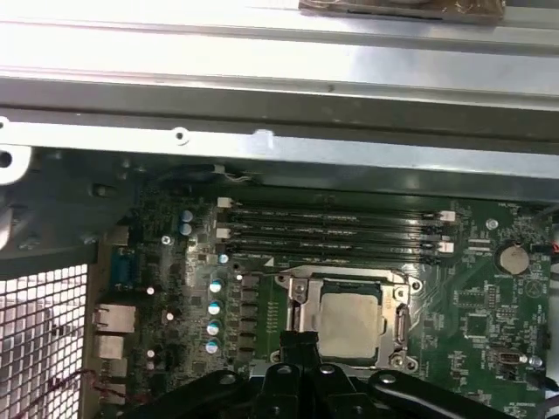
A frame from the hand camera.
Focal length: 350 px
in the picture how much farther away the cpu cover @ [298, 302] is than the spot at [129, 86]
5.7 inches farther.
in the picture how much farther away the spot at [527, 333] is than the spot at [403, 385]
5.4 inches farther.
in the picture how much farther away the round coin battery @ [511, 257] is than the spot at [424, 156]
5.6 inches farther.
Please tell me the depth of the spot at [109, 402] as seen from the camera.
It's roughly 8.8 inches from the lens.
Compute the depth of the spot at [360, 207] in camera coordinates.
The depth is 9.5 inches.
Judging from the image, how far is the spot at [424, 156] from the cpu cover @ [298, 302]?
Roughly 6.5 inches.
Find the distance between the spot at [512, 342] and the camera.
Its depth is about 9.5 inches.
